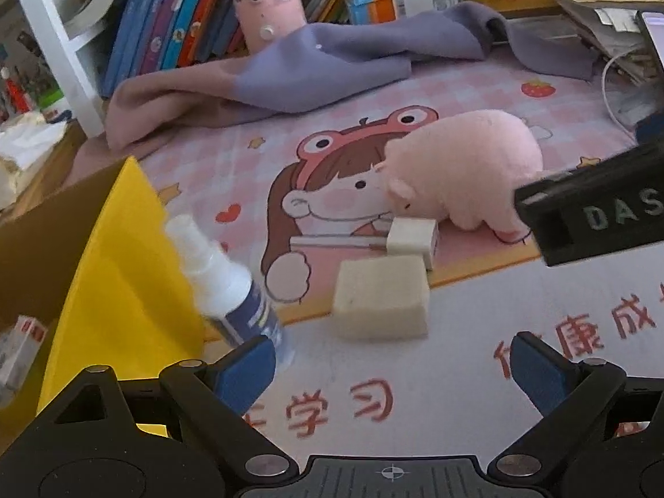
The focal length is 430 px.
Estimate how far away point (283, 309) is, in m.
0.273
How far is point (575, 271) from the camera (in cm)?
25.7
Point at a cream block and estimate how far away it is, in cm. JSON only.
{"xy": [382, 297], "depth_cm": 23.5}
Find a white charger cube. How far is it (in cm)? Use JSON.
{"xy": [412, 237], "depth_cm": 26.5}
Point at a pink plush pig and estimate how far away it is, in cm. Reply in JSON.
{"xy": [465, 173], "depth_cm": 25.5}
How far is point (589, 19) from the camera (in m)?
0.389
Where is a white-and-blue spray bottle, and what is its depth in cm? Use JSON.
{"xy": [227, 282], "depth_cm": 18.7}
